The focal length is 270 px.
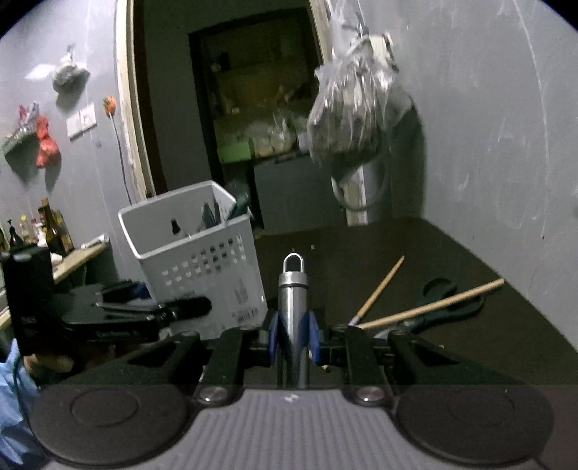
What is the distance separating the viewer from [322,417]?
46 mm

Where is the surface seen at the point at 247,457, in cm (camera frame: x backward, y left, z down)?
(-3.5, 0.8, 3.5)

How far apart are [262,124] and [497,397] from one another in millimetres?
2099

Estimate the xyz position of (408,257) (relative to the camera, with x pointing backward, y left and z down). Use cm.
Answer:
(-40.9, -18.7, 1.0)

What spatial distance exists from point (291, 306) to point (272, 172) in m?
1.09

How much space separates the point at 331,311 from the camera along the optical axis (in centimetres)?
32.1

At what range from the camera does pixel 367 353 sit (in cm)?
7.6

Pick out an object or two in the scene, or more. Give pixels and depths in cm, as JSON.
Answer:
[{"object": "counter", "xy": [488, 347], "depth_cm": 20.4}, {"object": "steel handle", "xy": [293, 307], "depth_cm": 12.7}]

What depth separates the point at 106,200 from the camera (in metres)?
0.83

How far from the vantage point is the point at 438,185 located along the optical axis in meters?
0.48

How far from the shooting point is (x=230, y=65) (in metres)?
1.68

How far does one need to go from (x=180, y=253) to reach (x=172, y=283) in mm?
27

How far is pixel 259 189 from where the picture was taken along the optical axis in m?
1.18

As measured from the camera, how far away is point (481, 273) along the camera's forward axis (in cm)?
32.3

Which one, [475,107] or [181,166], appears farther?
[181,166]

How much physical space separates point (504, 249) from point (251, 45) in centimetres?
216.0

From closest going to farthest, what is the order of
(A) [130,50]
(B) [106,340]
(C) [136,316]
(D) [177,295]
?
(B) [106,340] → (C) [136,316] → (D) [177,295] → (A) [130,50]

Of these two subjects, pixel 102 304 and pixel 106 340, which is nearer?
pixel 106 340
